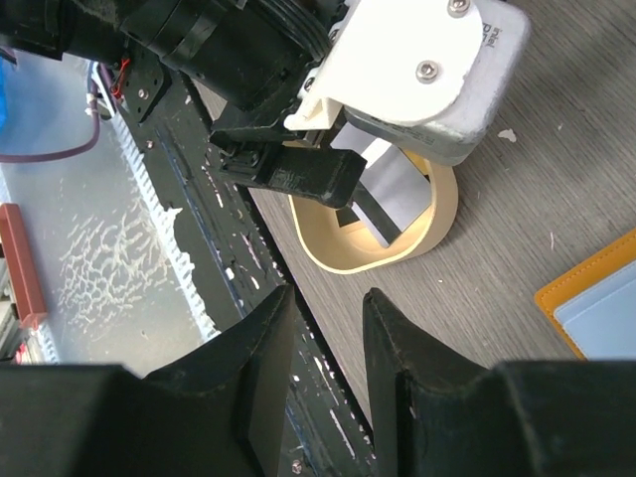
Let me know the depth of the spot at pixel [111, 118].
about 52.4cm
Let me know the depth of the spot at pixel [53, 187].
about 63.7cm
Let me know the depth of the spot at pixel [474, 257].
about 25.8cm
